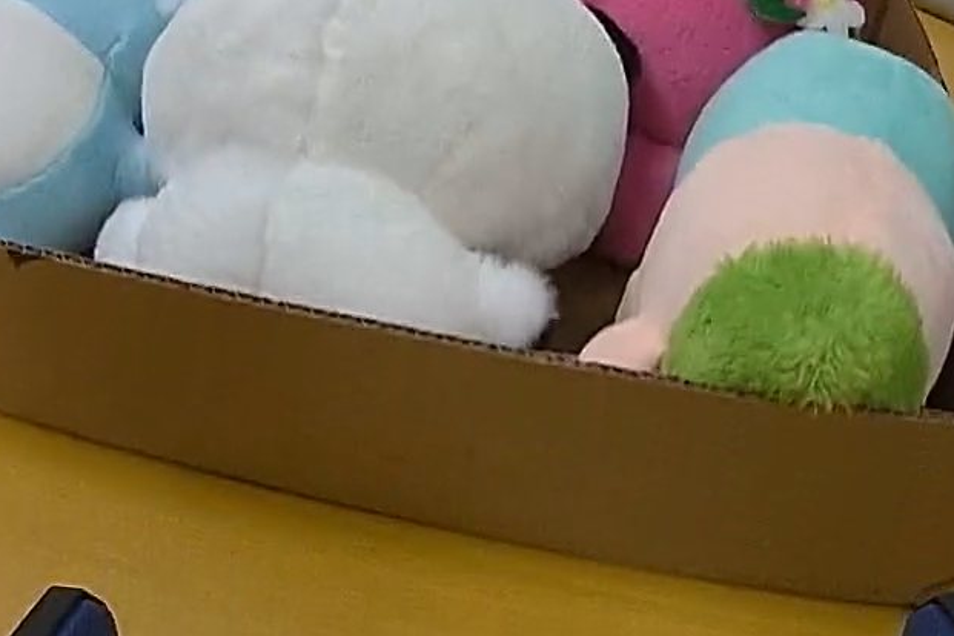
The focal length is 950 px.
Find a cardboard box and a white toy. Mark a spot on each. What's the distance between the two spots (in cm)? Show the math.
Cardboard box: at (544, 450), depth: about 23.3 cm
White toy: at (390, 48), depth: about 25.7 cm
Offset across the image: about 11.6 cm
Depth offset = 25.7 - 23.3 = 2.4 cm
Distance = sqrt(offset across the image^2 + depth offset^2) = sqrt(11.6^2 + 2.4^2) = 11.8 cm
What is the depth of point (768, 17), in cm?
33.8
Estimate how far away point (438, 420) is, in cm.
23.3
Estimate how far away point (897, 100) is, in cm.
27.4
